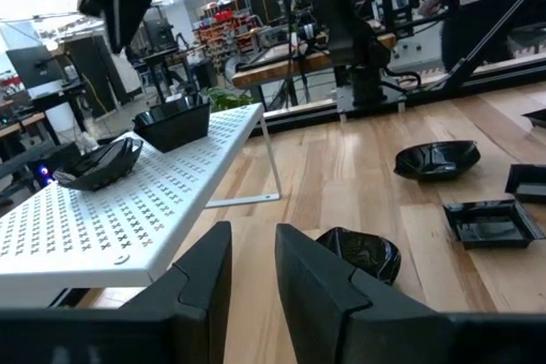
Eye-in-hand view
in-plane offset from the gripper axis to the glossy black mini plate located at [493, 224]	right by 9.3 inches / down by 3.6 inches
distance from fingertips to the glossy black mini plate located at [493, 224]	12.4 inches
